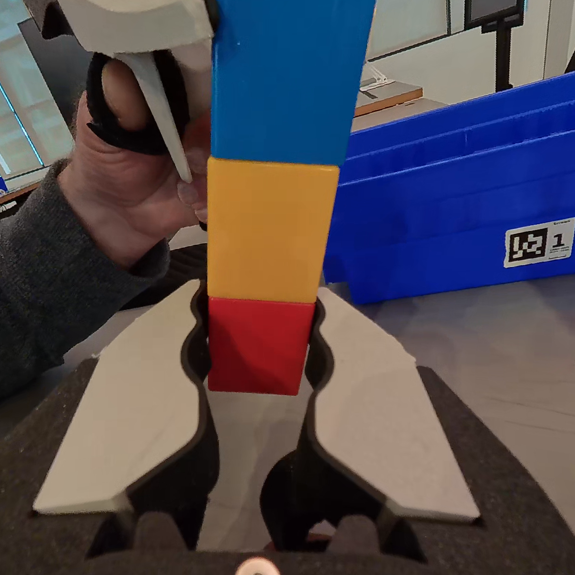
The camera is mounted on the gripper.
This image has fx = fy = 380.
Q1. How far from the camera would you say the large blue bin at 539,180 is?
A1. It's 25.7 centimetres away.

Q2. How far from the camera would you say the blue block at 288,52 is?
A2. It's 8.2 centimetres away.

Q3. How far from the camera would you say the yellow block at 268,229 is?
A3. It's 10.1 centimetres away.

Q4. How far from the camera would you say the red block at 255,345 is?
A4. It's 11.8 centimetres away.

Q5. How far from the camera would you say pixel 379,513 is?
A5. It's 6.1 centimetres away.

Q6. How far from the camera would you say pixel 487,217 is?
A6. It's 27.4 centimetres away.

